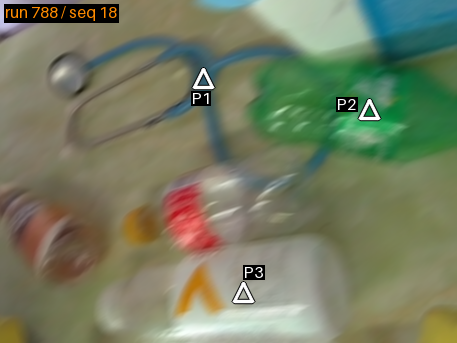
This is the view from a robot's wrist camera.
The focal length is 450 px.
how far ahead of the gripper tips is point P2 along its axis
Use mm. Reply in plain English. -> Roughly 184mm.
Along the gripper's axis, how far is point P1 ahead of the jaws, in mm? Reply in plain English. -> About 332mm along the axis.
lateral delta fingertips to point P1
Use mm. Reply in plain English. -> That's 10mm left.
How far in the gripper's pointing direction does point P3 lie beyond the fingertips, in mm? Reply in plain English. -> 145mm along the approach axis.
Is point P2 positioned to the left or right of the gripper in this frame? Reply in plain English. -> I'm going with right.
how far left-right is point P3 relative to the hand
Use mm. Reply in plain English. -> 18mm right, approximately.
